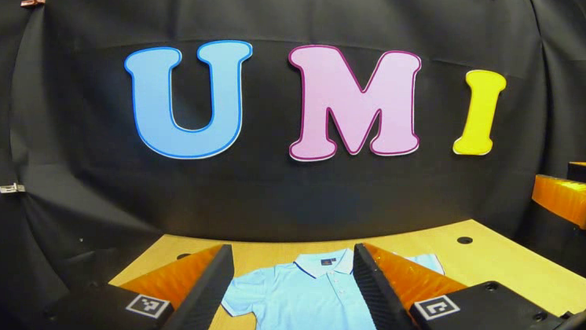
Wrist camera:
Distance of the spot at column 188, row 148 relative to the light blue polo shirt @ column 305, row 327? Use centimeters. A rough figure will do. About 51 cm.
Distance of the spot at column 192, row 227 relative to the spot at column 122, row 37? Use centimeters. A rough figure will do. About 65 cm.
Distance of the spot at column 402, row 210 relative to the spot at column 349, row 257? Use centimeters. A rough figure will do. About 23 cm.
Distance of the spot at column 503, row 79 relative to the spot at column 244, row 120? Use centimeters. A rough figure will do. About 83 cm.
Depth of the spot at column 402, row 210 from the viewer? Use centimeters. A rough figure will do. About 70 cm.
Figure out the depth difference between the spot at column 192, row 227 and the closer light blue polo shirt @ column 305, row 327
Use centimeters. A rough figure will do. About 34 cm.
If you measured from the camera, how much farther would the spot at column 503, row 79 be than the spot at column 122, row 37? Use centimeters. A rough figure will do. About 9 cm.
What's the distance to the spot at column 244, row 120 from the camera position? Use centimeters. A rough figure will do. About 57 cm.
